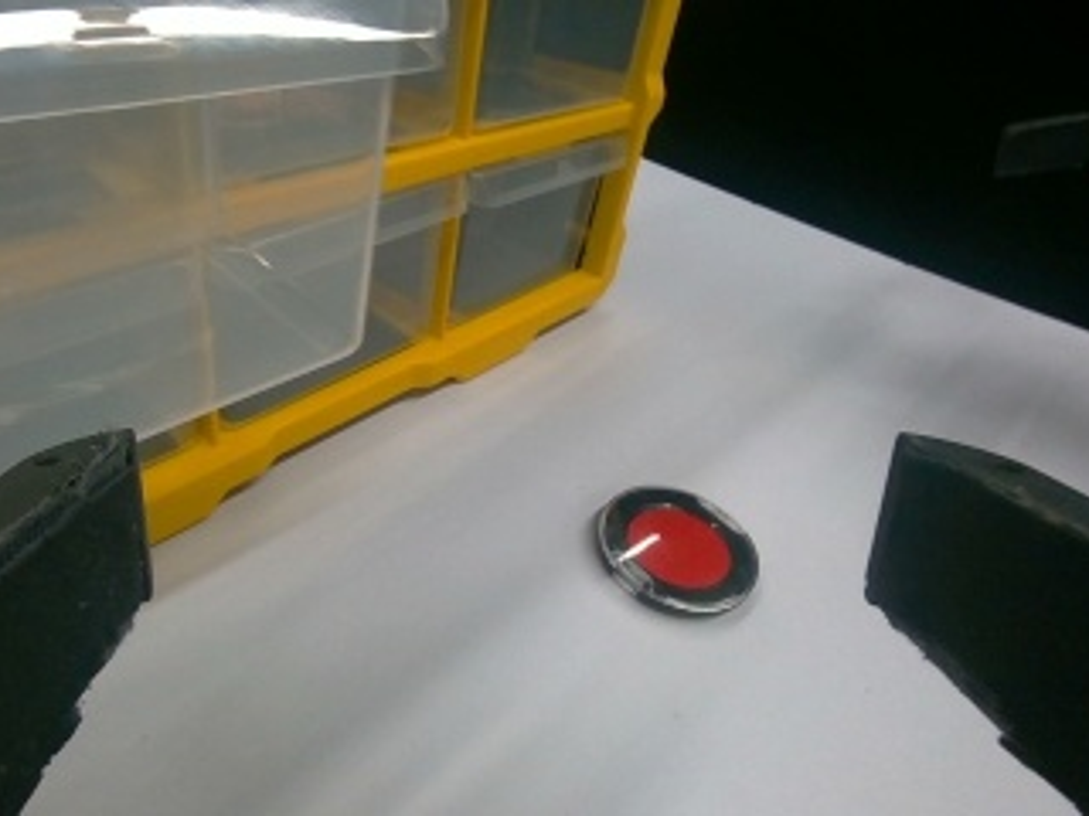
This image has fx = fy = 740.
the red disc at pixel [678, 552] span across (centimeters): 3.9
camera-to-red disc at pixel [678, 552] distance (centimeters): 28.7
